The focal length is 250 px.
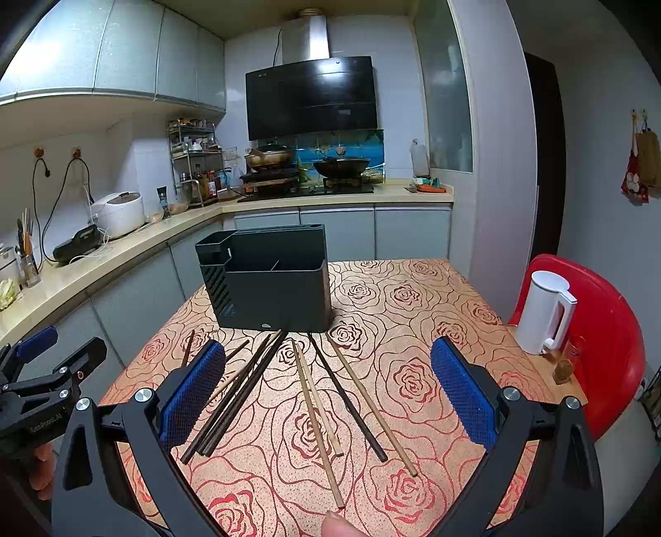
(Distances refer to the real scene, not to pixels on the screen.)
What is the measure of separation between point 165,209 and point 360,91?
53.61 inches

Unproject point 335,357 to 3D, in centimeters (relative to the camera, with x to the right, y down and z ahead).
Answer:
(1.0, 12.6, 35.7)

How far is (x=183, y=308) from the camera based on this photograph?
1.681 ft

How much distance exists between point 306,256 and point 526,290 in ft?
2.713

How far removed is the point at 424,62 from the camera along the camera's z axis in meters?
1.131

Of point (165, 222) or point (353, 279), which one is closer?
point (353, 279)

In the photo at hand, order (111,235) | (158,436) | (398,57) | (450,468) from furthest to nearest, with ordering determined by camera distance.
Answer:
1. (398,57)
2. (111,235)
3. (450,468)
4. (158,436)

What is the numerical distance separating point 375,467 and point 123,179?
1634mm

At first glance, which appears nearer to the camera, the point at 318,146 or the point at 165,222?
the point at 165,222

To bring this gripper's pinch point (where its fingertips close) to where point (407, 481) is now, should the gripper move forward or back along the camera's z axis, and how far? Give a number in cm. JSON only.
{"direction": "forward", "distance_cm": 4.4}

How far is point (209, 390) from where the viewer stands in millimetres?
90

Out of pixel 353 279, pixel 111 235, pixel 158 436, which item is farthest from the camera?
pixel 111 235

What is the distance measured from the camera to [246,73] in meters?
1.293

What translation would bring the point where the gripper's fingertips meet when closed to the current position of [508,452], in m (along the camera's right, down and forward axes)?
(0.045, 0.010, -0.089)

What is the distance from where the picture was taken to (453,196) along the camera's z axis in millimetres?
1083

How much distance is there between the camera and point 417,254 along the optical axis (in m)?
1.235

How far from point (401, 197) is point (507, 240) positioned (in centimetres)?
53.4

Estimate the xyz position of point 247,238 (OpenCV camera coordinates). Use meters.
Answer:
(-0.134, -0.054, 0.405)

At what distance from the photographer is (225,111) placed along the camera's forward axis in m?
1.529

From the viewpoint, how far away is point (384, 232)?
1214 mm

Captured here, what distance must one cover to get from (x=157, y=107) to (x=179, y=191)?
1.915ft

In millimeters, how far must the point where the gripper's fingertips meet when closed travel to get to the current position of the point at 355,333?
287

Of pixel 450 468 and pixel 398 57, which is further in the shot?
pixel 398 57

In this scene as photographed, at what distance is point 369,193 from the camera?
1.211 m

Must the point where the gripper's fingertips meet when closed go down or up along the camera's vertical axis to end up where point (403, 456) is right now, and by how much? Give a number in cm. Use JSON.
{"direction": "down", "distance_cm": 15.0}

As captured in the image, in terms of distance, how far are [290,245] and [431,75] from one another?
4.817ft

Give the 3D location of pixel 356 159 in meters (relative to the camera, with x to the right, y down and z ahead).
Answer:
(0.151, -0.595, 1.266)
